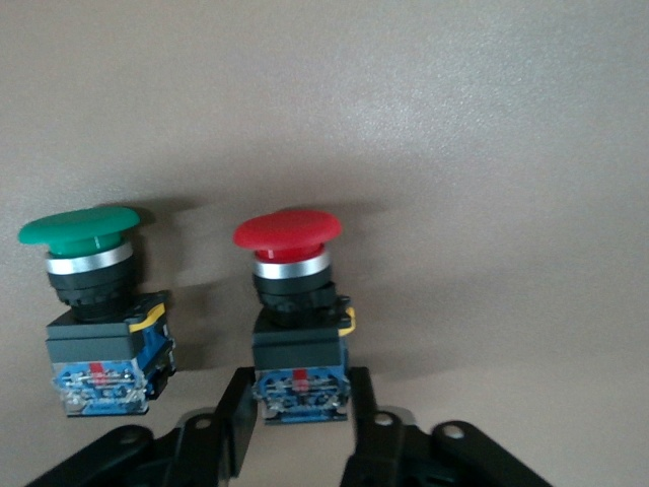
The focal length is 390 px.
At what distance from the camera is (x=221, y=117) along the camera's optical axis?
0.15 m

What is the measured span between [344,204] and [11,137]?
139 mm

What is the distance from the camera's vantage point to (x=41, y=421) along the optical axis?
19.1 cm

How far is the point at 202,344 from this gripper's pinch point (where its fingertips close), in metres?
0.05

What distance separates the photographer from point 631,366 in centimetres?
17.4

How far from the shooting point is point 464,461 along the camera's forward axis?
0.314ft

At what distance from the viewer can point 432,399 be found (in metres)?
0.18

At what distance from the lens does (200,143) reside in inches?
6.22

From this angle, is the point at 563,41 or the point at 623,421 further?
the point at 623,421

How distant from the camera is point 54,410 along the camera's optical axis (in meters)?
0.19

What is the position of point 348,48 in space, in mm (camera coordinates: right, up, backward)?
(8, 75, -148)

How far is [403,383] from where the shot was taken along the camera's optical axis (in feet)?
0.59

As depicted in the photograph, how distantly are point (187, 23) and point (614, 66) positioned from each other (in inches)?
6.37

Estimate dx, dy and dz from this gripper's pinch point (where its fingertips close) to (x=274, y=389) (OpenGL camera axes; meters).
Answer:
(-0.009, 0.006, 0.017)

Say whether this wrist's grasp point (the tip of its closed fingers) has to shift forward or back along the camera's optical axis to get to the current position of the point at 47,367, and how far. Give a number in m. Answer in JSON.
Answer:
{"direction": "forward", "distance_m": 0.021}

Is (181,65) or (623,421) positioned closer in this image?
(181,65)

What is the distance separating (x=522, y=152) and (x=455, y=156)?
26 mm

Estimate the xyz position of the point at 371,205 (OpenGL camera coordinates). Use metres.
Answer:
(0.018, 0.016, -0.162)

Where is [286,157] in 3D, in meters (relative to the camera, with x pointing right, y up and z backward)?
(-0.016, 0.035, -0.158)

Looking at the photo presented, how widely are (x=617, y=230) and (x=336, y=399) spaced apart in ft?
0.44

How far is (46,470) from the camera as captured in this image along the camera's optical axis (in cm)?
19.8

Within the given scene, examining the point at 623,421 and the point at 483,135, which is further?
the point at 623,421

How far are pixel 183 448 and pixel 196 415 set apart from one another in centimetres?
1.8

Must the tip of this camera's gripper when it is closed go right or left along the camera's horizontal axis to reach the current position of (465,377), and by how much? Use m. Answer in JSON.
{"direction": "right", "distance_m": 0.074}
